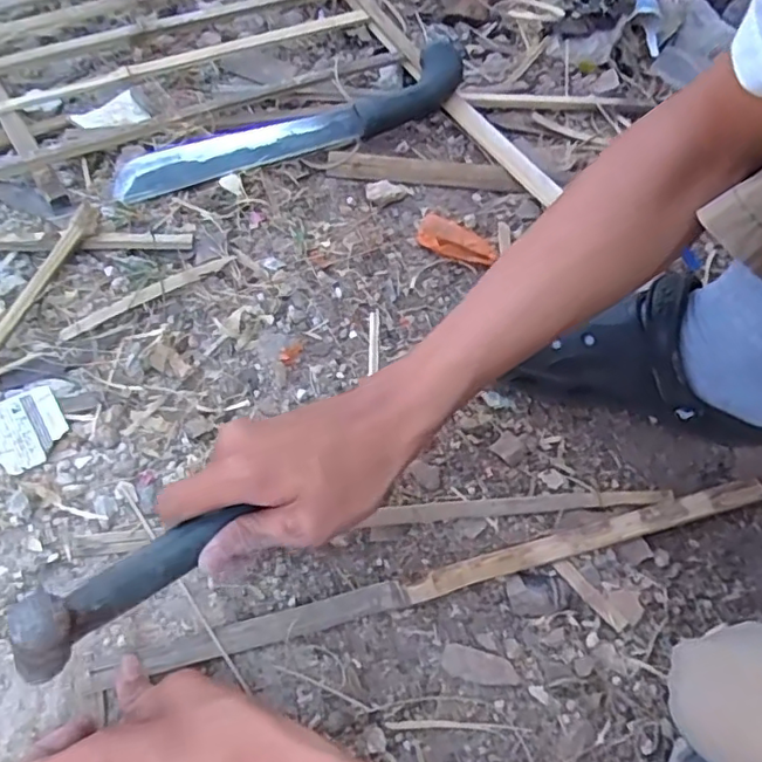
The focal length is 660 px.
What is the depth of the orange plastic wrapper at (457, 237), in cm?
63.9
